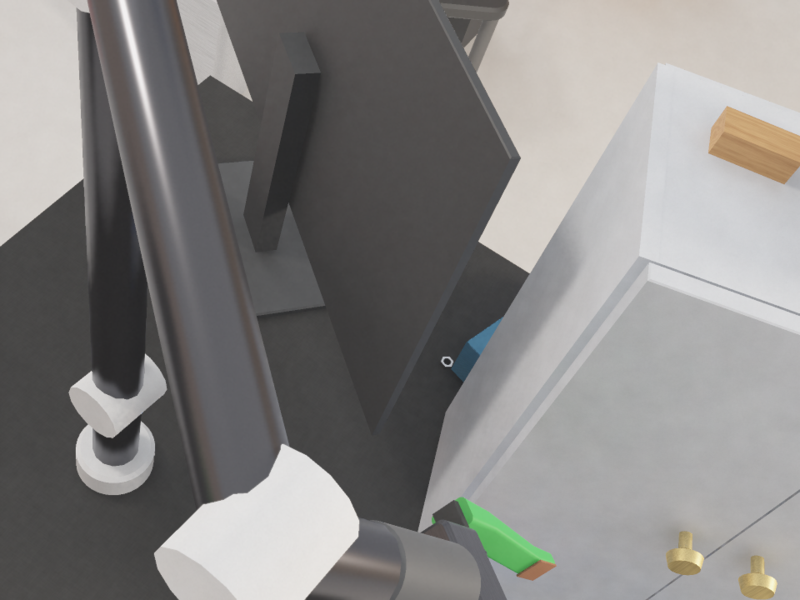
- Looking at this photo, what's the depth of the spot at [682, 32] (m)? Digits only.
= 2.724
- Measure the spot at [649, 247] to the monitor at [362, 173], straight line. (in m) Digits only.
= 0.345
- Measure the spot at [682, 32] to the block at [755, 145], straight line. (in m) Digits only.
= 2.291
